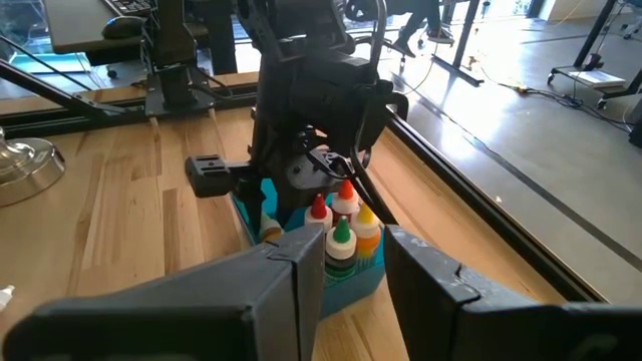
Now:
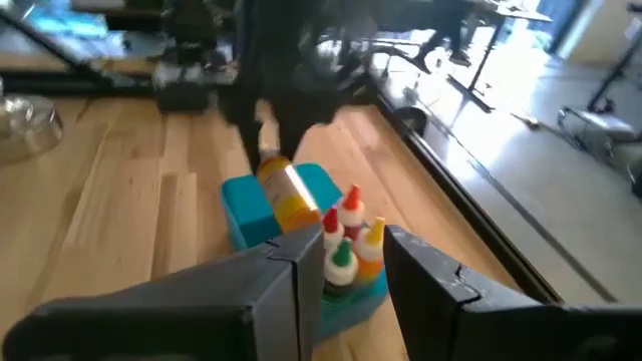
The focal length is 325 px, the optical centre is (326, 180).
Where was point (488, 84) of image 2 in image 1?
[472, 58]
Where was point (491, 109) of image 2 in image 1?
[479, 83]
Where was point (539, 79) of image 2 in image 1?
[523, 45]
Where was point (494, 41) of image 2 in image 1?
[474, 14]
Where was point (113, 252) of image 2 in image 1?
[128, 267]
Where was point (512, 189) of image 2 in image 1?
[510, 157]
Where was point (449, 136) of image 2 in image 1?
[442, 116]
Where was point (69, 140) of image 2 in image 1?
[72, 172]
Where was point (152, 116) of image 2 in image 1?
[146, 139]
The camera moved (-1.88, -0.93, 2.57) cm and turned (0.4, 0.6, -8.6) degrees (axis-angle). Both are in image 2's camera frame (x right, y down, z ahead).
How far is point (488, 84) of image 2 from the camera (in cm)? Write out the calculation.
Match in image 1: (472, 58)
Lens distortion: small
Without the rotation = (472, 58) rotated by (-0.4, -0.6, 8.6) degrees = (484, 84)
Disparity in x = 484 - 488 = -4 px, too small to triangulate
Depth by eye ~ 333.1 cm
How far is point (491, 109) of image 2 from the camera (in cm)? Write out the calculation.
Match in image 1: (479, 83)
Lens distortion: small
Without the rotation = (479, 83) rotated by (-0.4, -0.6, 8.6) degrees = (487, 109)
Disparity in x = 487 - 491 = -4 px, too small to triangulate
Depth by eye ~ 292.9 cm
